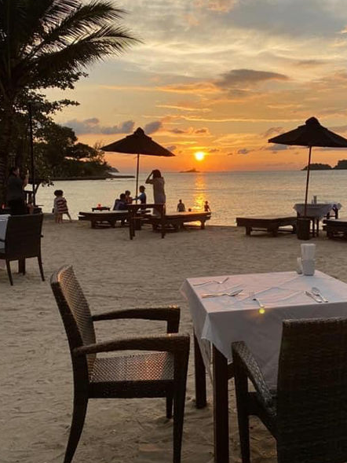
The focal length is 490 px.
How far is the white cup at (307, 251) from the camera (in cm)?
300.8
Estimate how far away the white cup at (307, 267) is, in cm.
304.1
